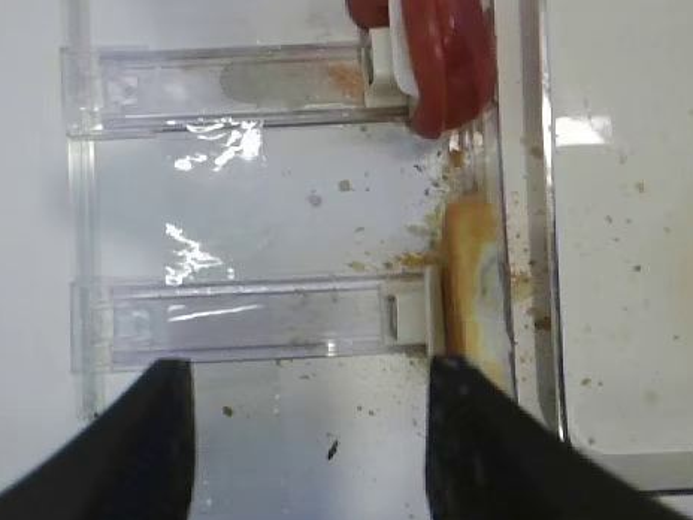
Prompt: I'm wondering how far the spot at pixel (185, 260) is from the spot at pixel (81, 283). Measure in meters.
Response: Around 0.05 m

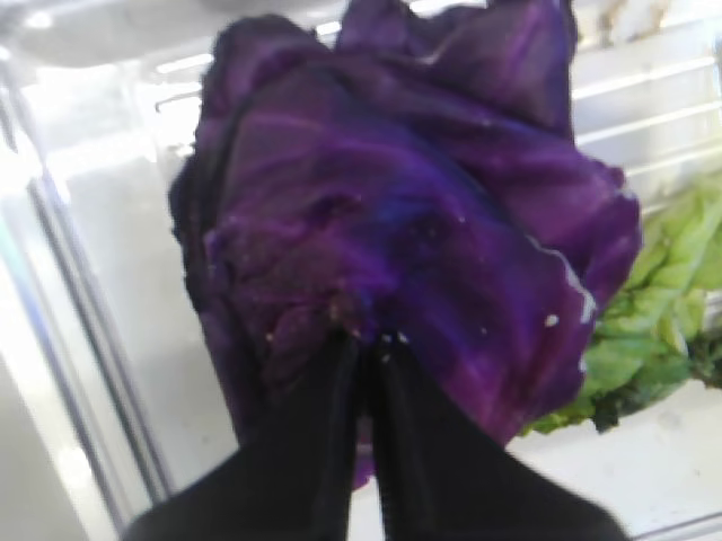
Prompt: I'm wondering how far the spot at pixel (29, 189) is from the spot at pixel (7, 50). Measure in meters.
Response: Around 0.03 m

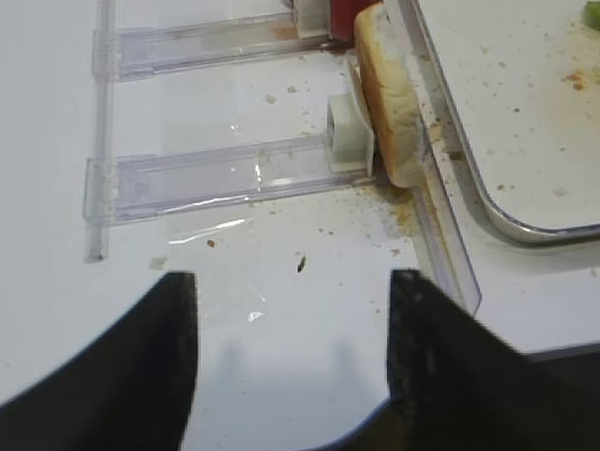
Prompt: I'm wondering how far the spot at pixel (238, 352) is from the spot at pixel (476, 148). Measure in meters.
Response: Around 0.17 m

